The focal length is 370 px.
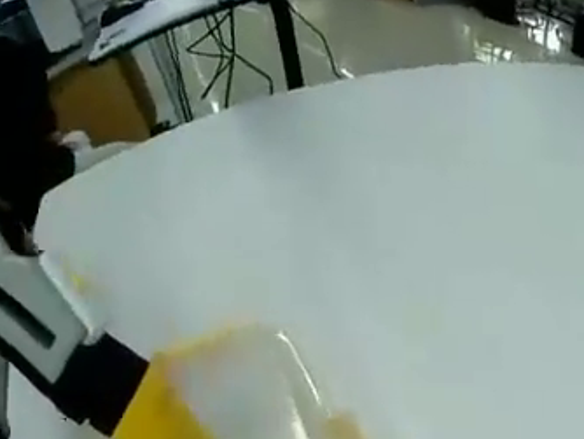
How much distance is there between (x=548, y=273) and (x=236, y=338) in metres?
0.24

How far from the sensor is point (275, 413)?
196mm

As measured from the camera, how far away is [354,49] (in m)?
2.65

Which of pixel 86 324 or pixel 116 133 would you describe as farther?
pixel 116 133

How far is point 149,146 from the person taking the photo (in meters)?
0.46

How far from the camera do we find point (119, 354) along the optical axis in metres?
0.10

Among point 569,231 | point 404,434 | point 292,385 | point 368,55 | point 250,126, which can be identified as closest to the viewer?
point 404,434

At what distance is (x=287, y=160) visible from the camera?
0.37 metres

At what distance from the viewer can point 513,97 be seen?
45.2cm

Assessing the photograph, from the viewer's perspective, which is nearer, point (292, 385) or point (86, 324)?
point (86, 324)

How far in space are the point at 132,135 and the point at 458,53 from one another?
241.5 centimetres

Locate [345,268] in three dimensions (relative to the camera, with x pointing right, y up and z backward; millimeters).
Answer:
(39, -35, -266)

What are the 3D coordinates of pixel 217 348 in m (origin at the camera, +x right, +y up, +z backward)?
(-0.051, -0.086, -0.233)

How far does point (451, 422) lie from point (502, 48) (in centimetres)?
349.2

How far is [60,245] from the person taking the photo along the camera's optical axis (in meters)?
0.35

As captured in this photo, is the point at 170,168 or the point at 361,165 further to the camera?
the point at 170,168

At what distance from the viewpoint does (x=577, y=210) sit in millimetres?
283

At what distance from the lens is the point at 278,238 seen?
0.30 meters

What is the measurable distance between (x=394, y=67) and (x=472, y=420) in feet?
8.34

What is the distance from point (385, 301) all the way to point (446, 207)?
0.11m

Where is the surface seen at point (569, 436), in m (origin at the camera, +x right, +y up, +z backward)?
(0.177, -0.122, -0.151)

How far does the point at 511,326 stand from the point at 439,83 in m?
0.39

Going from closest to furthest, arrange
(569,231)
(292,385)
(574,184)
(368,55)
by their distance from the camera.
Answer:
(292,385) → (569,231) → (574,184) → (368,55)
